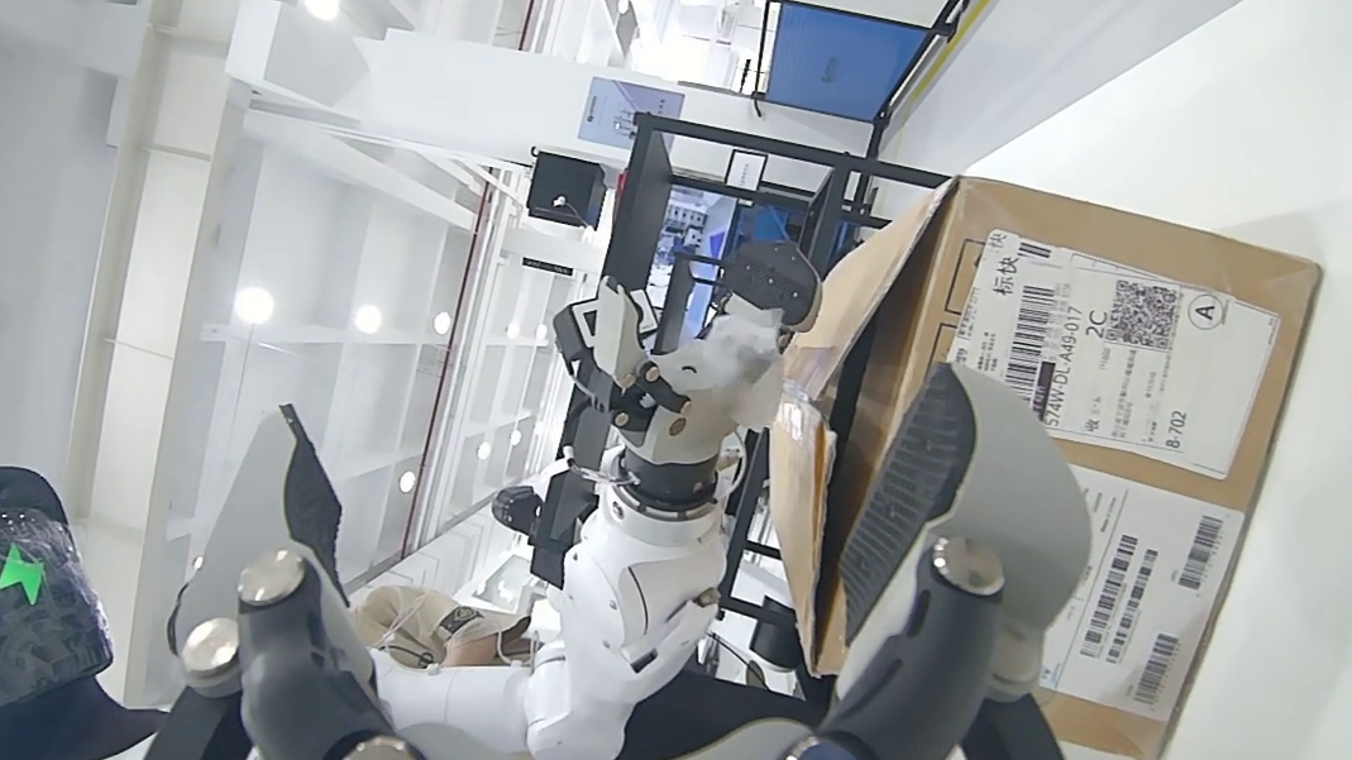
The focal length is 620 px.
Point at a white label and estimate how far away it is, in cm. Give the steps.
Position in the image: (1124, 358)
Edges: (962, 313), (1254, 398)
Span in the image = sqrt((1254 - 962)^2 + (398 - 313)^2) = 304 px
Real span ≈ 12.7 cm
Distance from the camera = focal length * real span / span in the image = 620 * 12.7 / 304 = 25.9 cm
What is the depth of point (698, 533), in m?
0.380
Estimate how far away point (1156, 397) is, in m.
0.250
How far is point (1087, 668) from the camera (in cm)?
25.3
